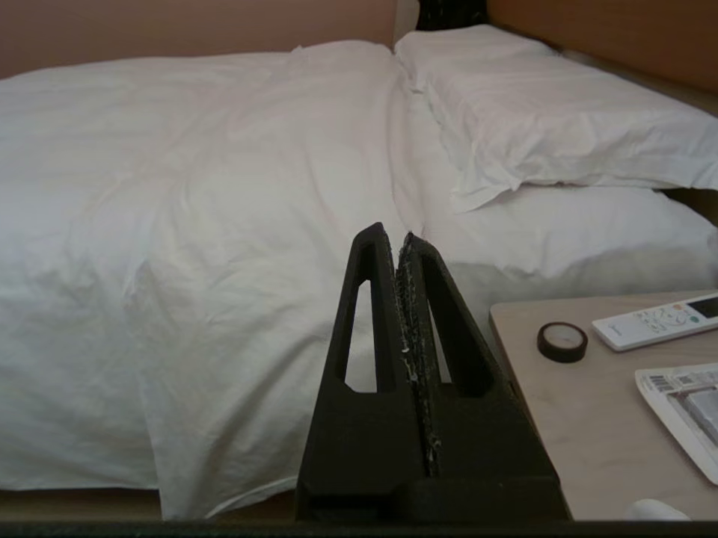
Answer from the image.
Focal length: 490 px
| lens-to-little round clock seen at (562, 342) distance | 22.4 inches |
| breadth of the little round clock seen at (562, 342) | 2.2 inches |
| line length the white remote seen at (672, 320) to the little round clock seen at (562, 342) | 5.9 inches |
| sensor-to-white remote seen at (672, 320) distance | 23.4 inches |
